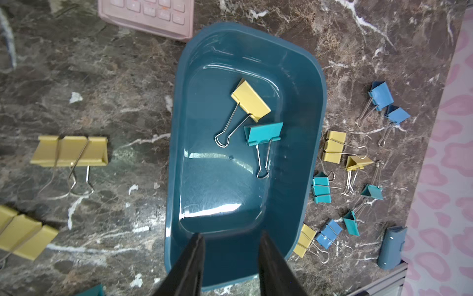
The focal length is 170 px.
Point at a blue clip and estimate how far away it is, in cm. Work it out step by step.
Location: (326, 236)
Edges: (320, 244), (337, 223)
Apparent span = sqrt((337 - 320)**2 + (244 - 223)**2) = 27 px
Physical span ~ 5.2 cm
Depth = focal length * physical span / apparent span = 170 * 5.2 / 27 = 32.7 cm
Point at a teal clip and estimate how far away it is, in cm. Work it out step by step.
Location: (350, 220)
Edges: (348, 212), (353, 234)
Apparent span = sqrt((353 - 348)**2 + (234 - 212)**2) = 23 px
Physical span ~ 4.7 cm
Depth = focal length * physical span / apparent span = 170 * 4.7 / 23 = 34.7 cm
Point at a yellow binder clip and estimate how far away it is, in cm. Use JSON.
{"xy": [248, 100], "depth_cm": 20.9}
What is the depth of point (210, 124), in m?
0.21
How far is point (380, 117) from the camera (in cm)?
34.0
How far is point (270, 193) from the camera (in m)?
0.26
